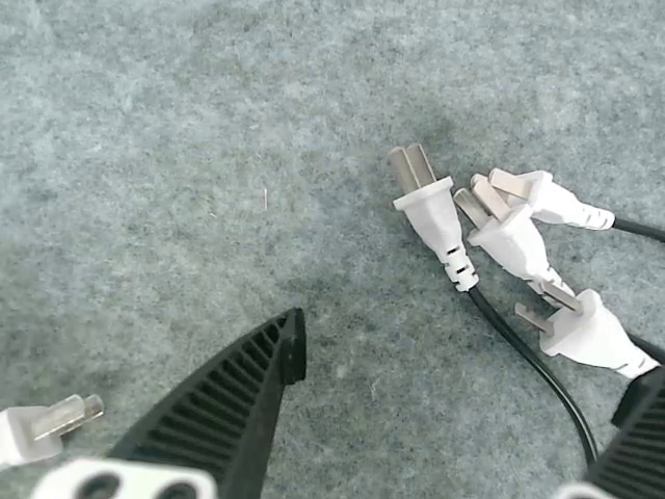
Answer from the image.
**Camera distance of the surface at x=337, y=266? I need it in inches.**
about 6.5 in

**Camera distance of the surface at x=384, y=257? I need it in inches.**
about 6.6 in

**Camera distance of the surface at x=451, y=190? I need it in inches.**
about 7.0 in

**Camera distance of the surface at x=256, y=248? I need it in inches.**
about 6.4 in

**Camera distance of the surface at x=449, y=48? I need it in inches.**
about 7.6 in

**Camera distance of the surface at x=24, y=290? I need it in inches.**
about 5.9 in

